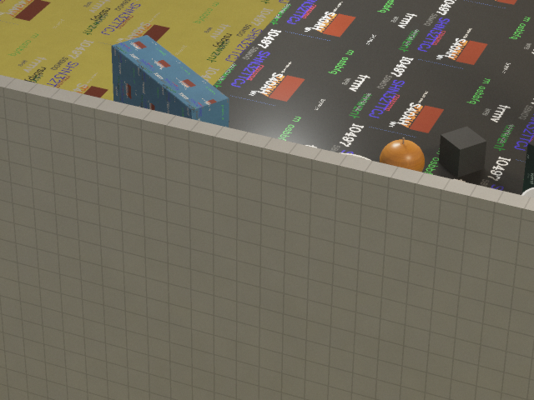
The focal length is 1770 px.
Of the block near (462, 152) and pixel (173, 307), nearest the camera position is pixel (173, 307).
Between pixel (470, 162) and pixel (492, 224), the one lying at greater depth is pixel (470, 162).
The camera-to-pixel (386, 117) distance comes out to 2.70 m.
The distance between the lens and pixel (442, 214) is 1.59 m.
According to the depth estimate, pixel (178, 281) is 1.76 m from the camera.
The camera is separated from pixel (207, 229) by 1.71 m.
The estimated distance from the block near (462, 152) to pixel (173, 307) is 0.87 m.
